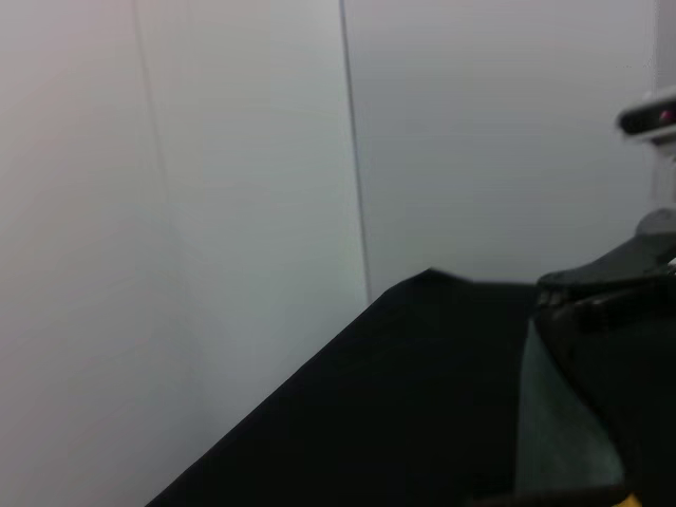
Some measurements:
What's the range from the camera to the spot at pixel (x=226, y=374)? 26.2 inches
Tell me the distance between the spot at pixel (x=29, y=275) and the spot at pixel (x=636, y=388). 21.2 inches
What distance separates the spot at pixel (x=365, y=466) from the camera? 20.9 inches
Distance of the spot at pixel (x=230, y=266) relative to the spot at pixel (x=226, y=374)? 4.4 inches
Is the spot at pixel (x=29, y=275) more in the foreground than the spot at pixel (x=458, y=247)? yes
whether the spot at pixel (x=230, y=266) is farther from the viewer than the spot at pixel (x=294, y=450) yes
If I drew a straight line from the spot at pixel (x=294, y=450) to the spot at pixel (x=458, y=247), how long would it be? 17.1 inches
